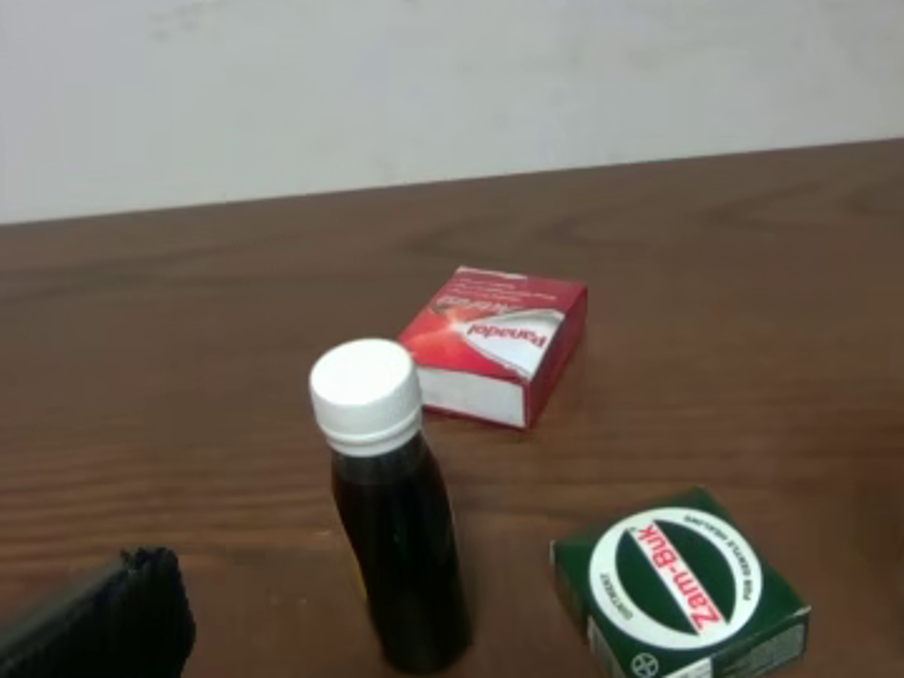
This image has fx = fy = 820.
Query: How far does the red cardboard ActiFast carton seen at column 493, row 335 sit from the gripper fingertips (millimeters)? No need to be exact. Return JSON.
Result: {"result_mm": 282}
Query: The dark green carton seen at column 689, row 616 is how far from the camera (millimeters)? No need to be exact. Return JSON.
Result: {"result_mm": 250}
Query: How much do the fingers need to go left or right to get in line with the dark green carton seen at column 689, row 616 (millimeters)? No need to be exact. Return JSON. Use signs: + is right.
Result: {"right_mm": 42}
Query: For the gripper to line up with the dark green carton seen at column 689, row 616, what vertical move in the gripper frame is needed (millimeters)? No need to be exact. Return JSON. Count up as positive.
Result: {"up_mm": -127}
